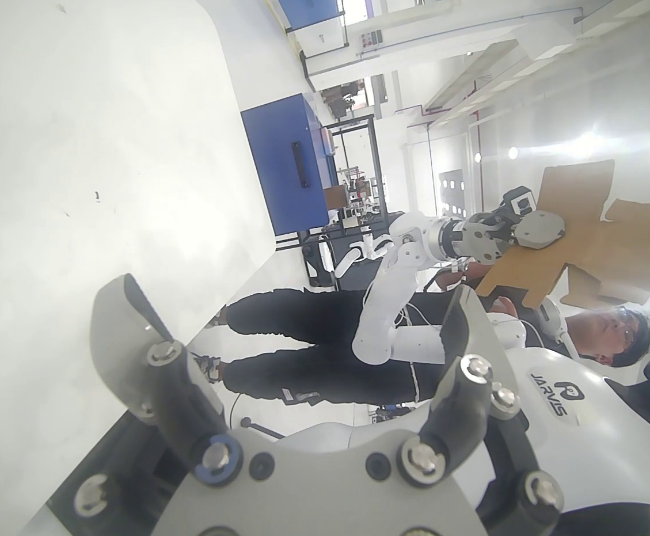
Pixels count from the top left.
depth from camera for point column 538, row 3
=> 4.08 m
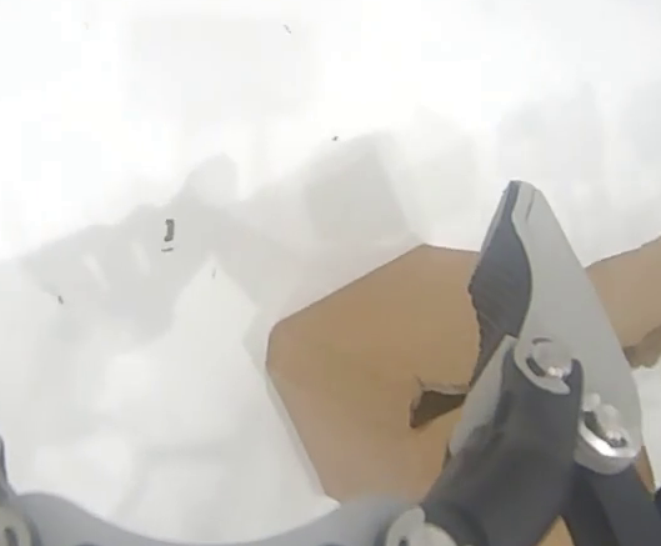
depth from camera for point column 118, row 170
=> 0.20 m
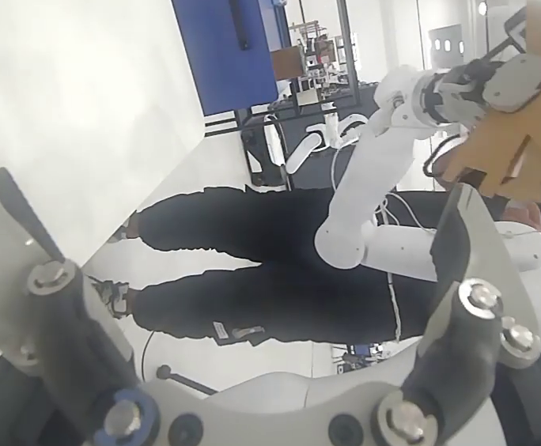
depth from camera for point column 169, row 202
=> 1.26 m
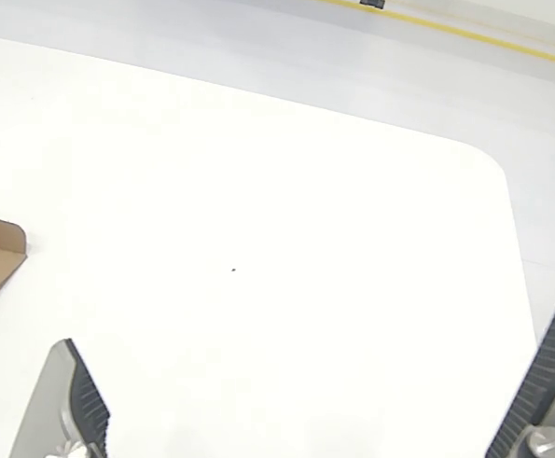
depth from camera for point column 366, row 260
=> 0.35 m
